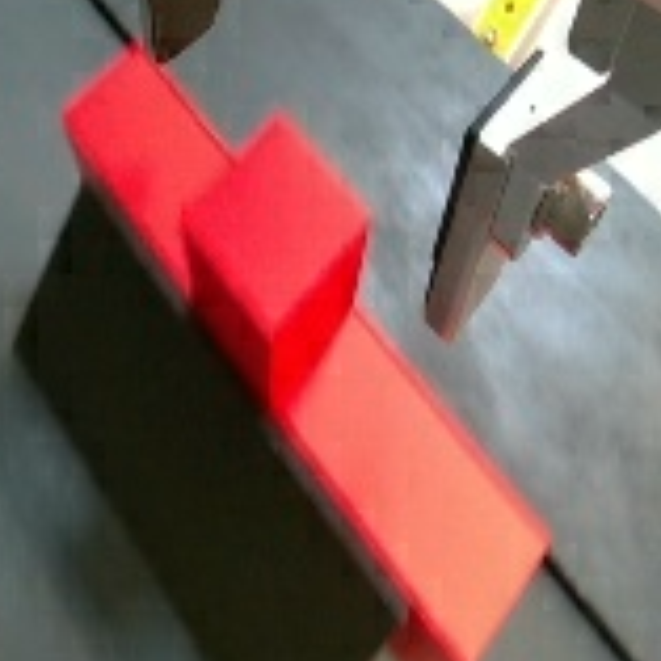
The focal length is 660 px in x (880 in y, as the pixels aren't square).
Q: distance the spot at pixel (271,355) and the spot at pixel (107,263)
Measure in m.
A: roughly 0.061 meters
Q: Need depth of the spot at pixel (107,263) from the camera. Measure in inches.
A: roughly 6.9 inches
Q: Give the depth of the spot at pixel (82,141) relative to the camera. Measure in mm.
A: roughly 185 millimeters
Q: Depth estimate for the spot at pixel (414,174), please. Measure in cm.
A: roughly 43.4 centimeters
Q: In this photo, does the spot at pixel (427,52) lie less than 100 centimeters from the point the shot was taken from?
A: yep
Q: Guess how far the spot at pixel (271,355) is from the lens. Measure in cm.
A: roughly 14.1 centimeters
